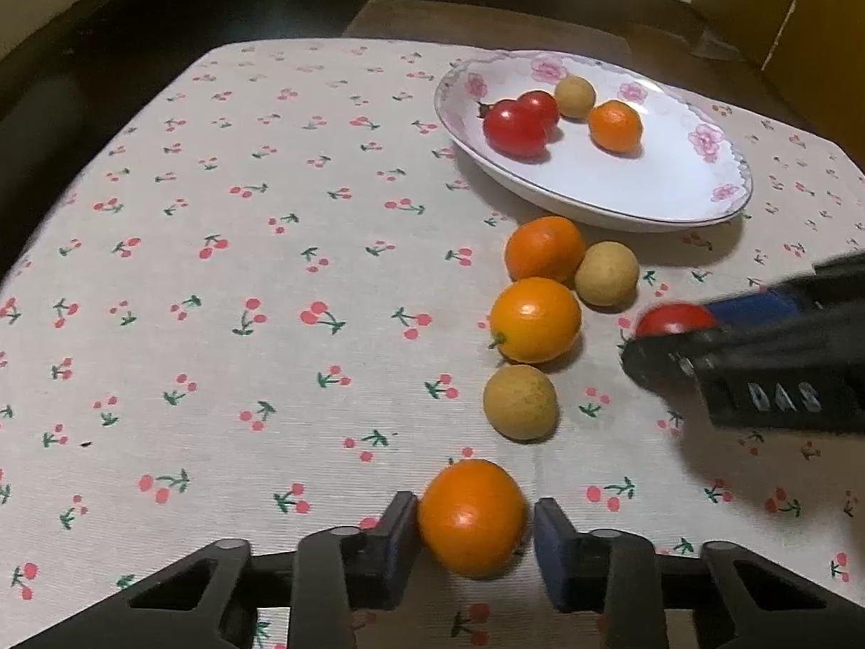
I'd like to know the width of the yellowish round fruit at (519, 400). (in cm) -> ~2.6 cm
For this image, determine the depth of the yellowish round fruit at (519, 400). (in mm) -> ~181 mm
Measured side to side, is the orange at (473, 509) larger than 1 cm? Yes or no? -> yes
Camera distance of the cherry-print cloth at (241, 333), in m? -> ~0.197 m
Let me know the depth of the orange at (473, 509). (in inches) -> ~5.5 in
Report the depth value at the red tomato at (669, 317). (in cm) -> ~19.8 cm
